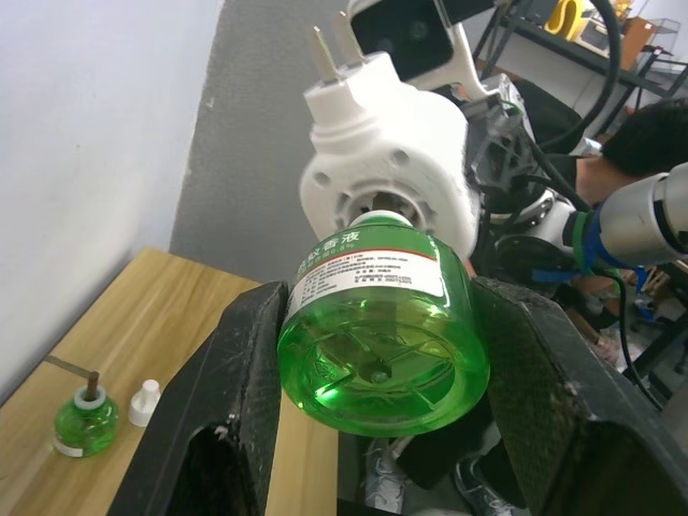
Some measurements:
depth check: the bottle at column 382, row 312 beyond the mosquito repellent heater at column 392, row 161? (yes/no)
no
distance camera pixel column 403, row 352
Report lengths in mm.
approx. 85 millimetres
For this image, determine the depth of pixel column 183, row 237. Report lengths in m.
approx. 0.784 metres
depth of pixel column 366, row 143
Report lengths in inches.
approx. 4.9 inches
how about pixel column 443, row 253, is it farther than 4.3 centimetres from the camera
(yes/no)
yes
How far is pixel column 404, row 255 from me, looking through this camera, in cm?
approx. 8.6 centimetres
